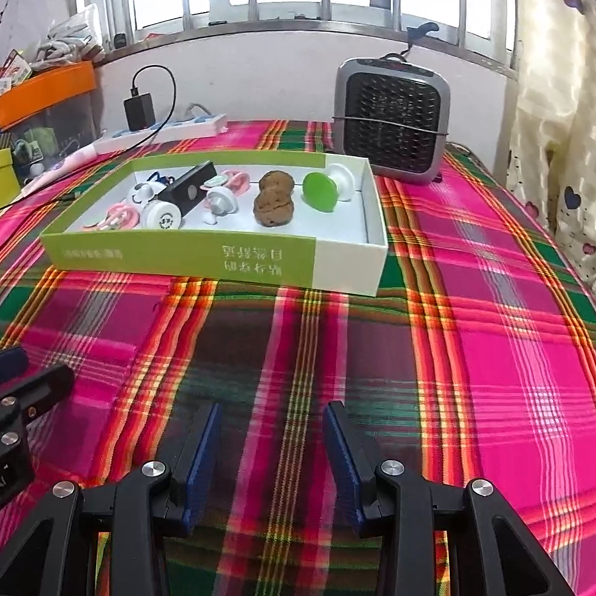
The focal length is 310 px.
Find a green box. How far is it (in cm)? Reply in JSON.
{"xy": [348, 266], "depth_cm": 15.7}
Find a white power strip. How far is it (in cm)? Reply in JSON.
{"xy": [205, 126], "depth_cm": 40.0}
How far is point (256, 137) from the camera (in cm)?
39.8
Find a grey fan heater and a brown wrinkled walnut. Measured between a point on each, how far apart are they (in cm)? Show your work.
Grey fan heater: at (393, 105), depth ≈ 21.8 cm
Brown wrinkled walnut: at (272, 205), depth ≈ 20.1 cm
Difference across the image ≈ 17.0 cm
Depth difference = 21.8 - 20.1 = 1.7 cm
Distance = √(difference across the image² + depth difference²) = √(17.0² + 1.7²) = 17.1 cm
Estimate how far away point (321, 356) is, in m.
0.15
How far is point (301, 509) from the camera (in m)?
0.10
